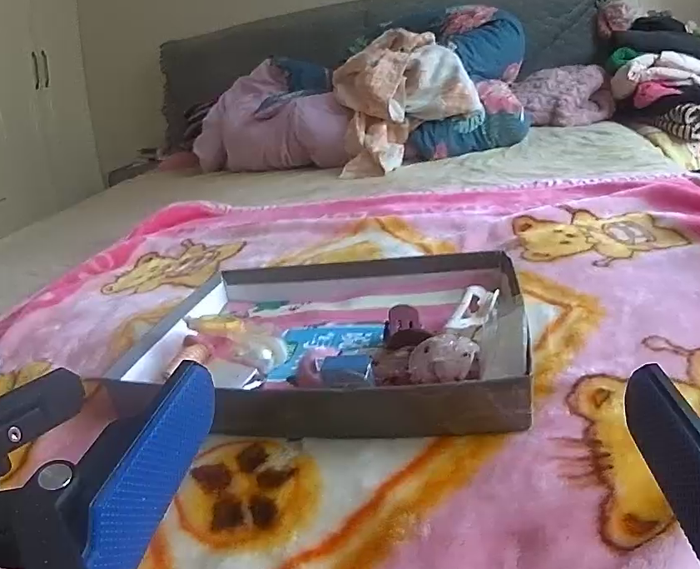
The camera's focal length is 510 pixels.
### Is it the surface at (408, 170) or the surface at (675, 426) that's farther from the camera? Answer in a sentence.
The surface at (408, 170) is farther.

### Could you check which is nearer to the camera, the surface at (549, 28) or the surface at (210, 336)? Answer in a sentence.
It's the surface at (210, 336).

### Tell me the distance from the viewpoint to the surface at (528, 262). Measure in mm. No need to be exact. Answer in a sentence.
That's 525 millimeters.

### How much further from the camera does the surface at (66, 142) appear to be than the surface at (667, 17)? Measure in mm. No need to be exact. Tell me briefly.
Approximately 1102 millimeters.

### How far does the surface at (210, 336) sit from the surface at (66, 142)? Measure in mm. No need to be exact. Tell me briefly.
Roughly 2866 millimeters in a straight line.

